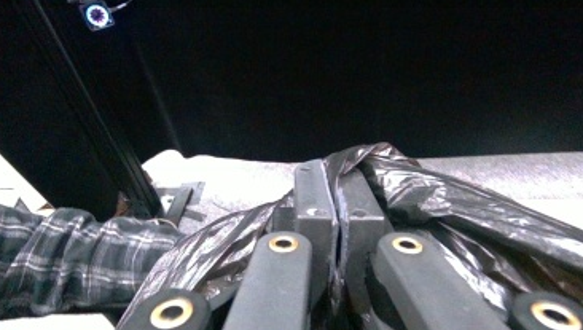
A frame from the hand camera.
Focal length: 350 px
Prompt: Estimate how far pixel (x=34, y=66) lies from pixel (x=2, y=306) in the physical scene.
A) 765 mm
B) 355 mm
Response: A)

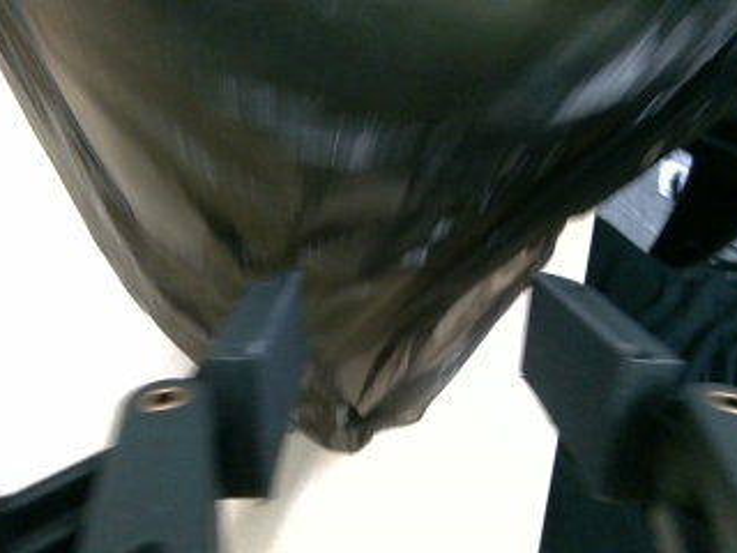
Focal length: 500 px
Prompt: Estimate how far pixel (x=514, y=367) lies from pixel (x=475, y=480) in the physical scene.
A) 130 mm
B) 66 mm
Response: B)

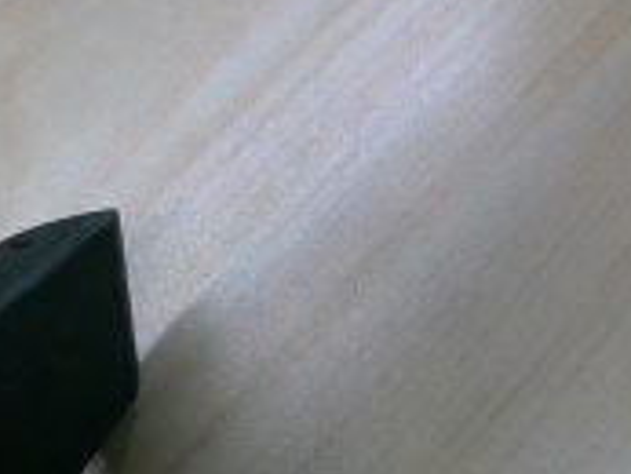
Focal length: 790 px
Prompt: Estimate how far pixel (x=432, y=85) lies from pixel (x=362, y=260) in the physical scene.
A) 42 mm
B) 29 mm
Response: B)

